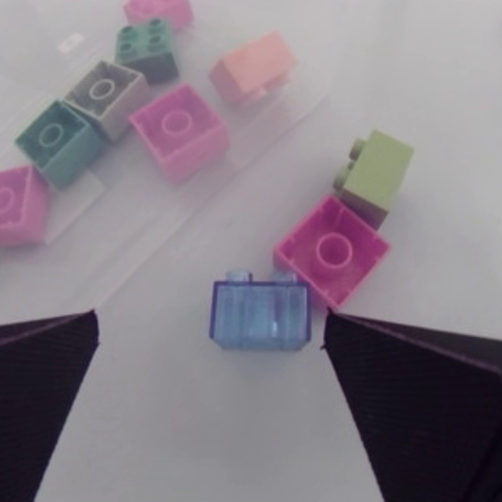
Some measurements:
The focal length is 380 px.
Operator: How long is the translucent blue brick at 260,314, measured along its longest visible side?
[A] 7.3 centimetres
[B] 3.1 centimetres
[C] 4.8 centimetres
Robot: B
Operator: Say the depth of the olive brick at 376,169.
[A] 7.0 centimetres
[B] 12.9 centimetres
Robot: B
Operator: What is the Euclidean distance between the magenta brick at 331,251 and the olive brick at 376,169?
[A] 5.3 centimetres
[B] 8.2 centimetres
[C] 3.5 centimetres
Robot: C
